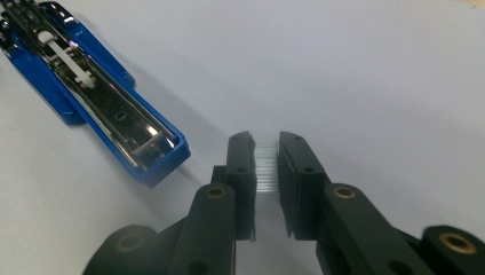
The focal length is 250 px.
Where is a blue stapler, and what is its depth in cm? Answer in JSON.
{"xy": [54, 52], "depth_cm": 14.3}
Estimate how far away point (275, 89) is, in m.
0.157
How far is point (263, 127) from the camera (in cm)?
14.2
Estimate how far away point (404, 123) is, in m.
0.138
